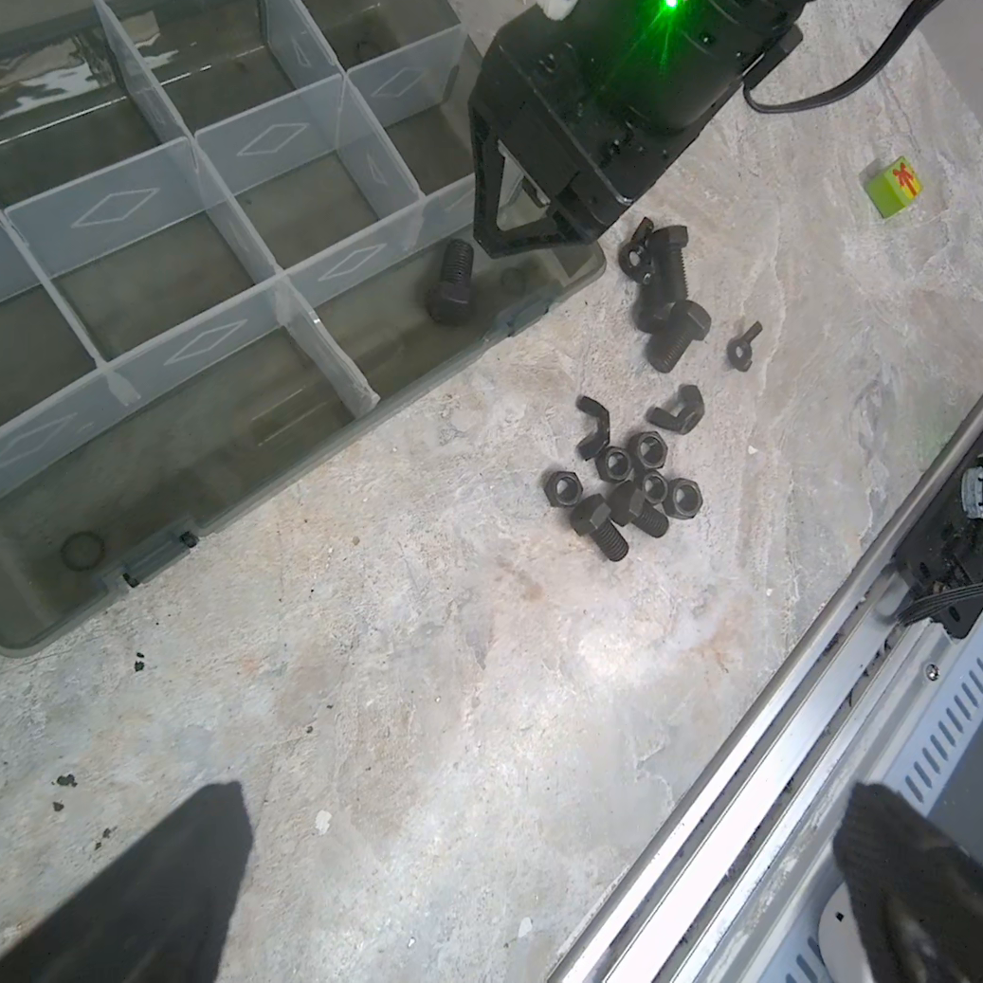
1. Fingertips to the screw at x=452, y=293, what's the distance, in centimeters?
Measured at the fingertips, my distance to the screw at x=452, y=293 is 27 cm.
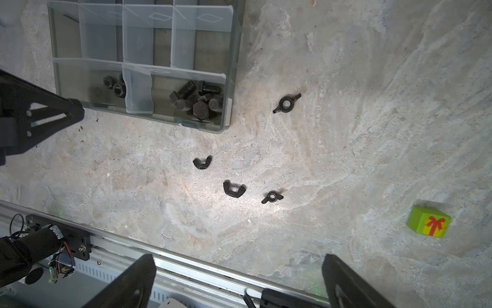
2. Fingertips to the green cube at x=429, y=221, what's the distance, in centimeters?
Measured at the fingertips, my distance to the green cube at x=429, y=221 is 27 cm.
